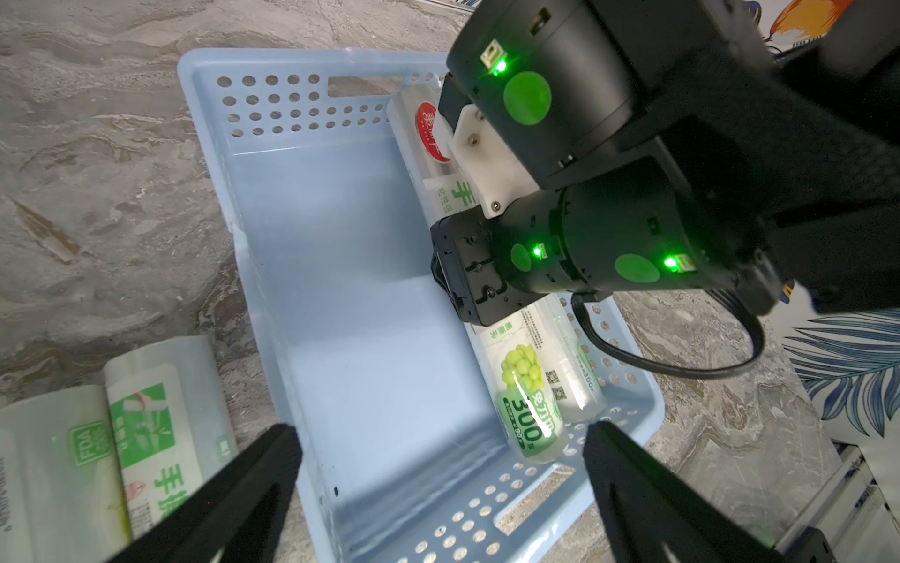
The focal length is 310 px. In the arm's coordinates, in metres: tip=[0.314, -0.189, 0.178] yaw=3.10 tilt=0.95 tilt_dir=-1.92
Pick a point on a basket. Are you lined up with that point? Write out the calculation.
Basket: at (410, 479)
Spot straight below the gripper: (358, 426)
Offset right in the image ≈ 0.043 m
Offset up in the image ≈ -0.034 m
Image right, in the arm's axes = (cos(yaw), sin(yaw)) = (cos(3.10), sin(3.10)) = (-0.999, 0.042)
Image up, in the arm's axes = (-sin(yaw), cos(yaw)) = (-0.042, -0.999)
Move = offset right * image right + offset up * image up = 0.043 * (-0.999, 0.042) + (-0.034) * (-0.042, -0.999) = (-0.042, 0.036) m
Goal = tip + move = (0.314, -0.189) + (-0.042, 0.036) = (0.272, -0.153) m
Length of the move = sqrt((-0.042)^2 + 0.036^2) = 0.055 m
Lined up (within 0.02 m)? 0.055 >= 0.02, so no
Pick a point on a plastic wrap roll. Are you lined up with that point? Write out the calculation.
Plastic wrap roll: at (79, 517)
Spot straight below the gripper: (358, 426)
Offset right in the image ≈ -0.128 m
Offset up in the image ≈ -0.033 m
Image right, in the arm's axes = (cos(yaw), sin(yaw)) = (cos(3.10), sin(3.10)) = (-0.999, 0.042)
Image up, in the arm's axes = (-sin(yaw), cos(yaw)) = (-0.042, -0.999)
Move = offset right * image right + offset up * image up = -0.128 * (-0.999, 0.042) + (-0.033) * (-0.042, -0.999) = (0.129, 0.028) m
Goal = tip + move = (0.314, -0.189) + (0.129, 0.028) = (0.443, -0.161) m
Length of the move = sqrt(0.129^2 + 0.028^2) = 0.132 m
Lined up (within 0.02 m)? 0.132 >= 0.02, so no
